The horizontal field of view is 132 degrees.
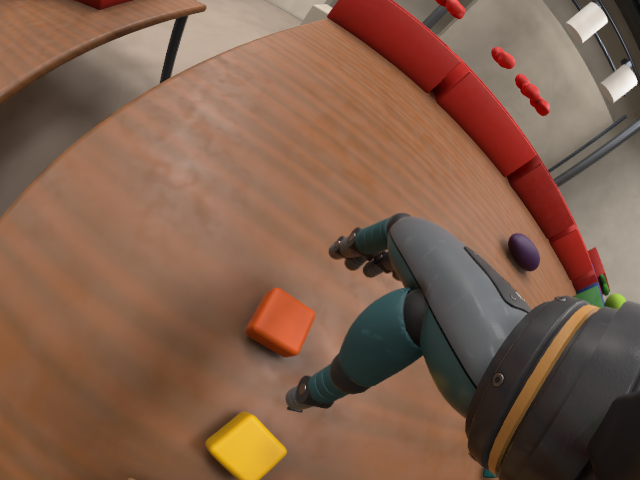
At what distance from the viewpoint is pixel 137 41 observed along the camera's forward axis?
135.2 cm

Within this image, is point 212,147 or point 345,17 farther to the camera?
point 345,17

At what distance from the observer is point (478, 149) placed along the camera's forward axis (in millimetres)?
1096

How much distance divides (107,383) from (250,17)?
136.47 inches

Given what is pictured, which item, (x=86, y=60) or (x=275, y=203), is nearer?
(x=275, y=203)

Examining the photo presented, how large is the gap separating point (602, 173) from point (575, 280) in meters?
4.050

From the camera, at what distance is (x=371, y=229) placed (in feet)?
0.522

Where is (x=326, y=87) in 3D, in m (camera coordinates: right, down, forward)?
(0.014, -0.332, 0.541)

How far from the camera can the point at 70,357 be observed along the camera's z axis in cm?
14.5

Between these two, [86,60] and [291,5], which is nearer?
[86,60]

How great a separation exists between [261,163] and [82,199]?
22.2cm

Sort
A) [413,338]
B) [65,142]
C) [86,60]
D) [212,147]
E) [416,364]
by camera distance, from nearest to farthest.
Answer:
[413,338], [212,147], [416,364], [65,142], [86,60]

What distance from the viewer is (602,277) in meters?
1.413

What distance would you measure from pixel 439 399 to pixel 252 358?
0.279m

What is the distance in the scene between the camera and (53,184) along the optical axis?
0.184 metres

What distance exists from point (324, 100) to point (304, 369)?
481mm

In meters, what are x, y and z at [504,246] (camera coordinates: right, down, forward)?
(0.570, 0.020, 0.726)

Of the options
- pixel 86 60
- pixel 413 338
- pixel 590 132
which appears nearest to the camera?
pixel 413 338

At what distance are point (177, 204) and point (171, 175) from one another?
0.125 ft

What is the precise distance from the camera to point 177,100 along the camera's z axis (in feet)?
1.029

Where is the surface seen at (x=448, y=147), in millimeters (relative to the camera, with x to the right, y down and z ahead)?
(423, -304, 810)

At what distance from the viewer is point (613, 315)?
1.49 inches

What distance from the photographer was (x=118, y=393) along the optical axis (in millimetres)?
156
